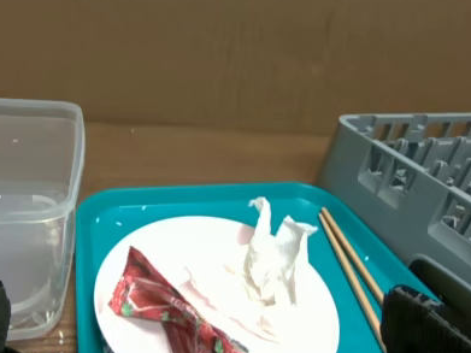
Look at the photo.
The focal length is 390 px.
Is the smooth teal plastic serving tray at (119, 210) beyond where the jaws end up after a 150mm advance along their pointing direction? yes
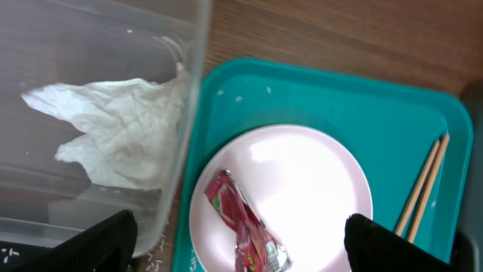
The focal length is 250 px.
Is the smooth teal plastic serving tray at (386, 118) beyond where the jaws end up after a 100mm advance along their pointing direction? yes
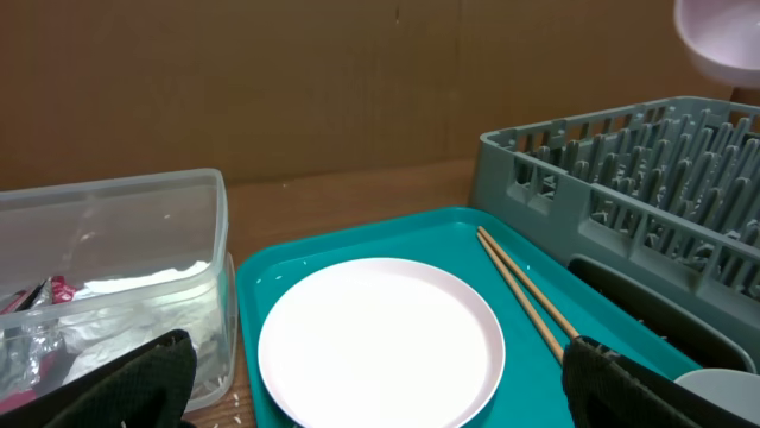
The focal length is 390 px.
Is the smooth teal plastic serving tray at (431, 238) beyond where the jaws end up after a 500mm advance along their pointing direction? no
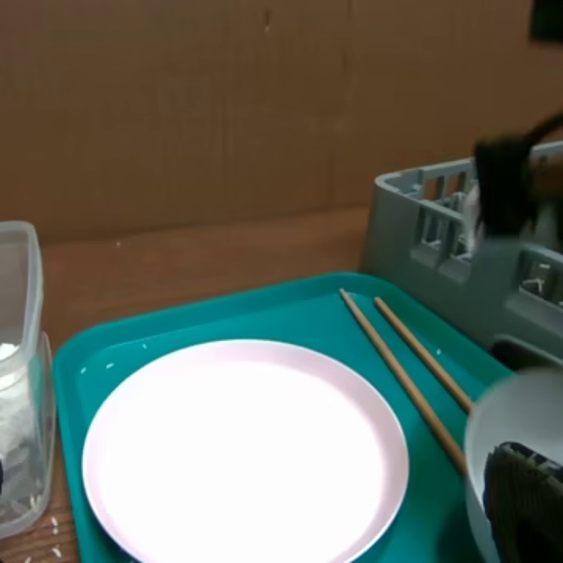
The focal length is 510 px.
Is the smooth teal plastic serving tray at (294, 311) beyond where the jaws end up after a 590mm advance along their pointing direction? no
